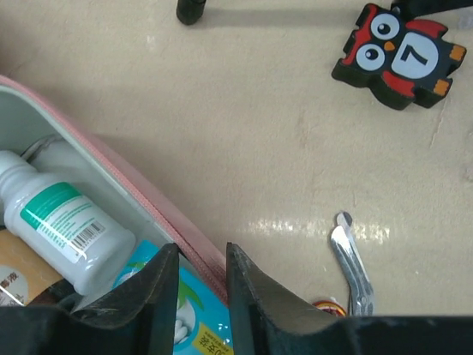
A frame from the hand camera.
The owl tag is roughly 6.9 cm across.
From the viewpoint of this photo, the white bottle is 18.2 cm away.
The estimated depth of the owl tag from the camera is 21.2 cm.
